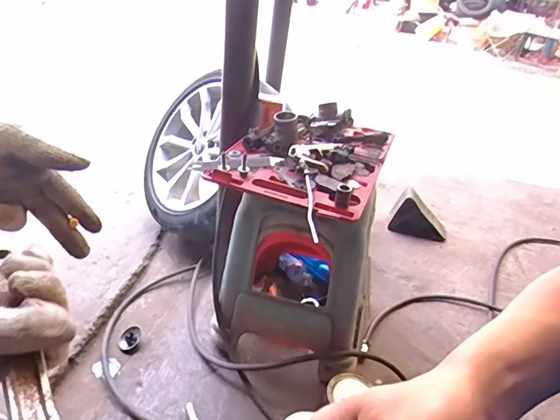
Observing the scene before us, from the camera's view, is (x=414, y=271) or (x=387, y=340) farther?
(x=414, y=271)

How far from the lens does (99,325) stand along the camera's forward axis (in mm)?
1276

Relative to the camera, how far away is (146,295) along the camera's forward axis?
144.5cm

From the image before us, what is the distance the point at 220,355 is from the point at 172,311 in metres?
0.300

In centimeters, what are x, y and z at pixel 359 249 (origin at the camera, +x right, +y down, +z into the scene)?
(18.3, 9.2, 98.9)

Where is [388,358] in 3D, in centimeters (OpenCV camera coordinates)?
(30.3, 41.5, 119.1)

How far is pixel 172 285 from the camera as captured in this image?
150.8cm

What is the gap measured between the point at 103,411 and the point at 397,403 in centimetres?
107.4

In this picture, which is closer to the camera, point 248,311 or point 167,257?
point 248,311

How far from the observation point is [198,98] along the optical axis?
1.634 metres

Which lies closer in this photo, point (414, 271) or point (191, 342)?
point (191, 342)

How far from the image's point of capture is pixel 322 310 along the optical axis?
104.9cm

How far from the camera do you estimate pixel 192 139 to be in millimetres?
1640

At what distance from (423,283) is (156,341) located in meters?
0.920

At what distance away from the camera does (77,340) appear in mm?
1194

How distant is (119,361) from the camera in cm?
119.5

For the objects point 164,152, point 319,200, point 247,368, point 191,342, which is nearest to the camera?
point 319,200

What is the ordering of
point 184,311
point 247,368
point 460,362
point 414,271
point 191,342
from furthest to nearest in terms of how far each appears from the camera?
point 414,271, point 184,311, point 191,342, point 247,368, point 460,362

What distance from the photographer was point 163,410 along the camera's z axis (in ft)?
3.348

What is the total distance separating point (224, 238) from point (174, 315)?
16.21 inches

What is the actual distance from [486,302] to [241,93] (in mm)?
1075

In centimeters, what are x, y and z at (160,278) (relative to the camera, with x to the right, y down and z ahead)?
(-42.5, 24.2, 151.7)

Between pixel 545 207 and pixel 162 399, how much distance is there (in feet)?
6.619
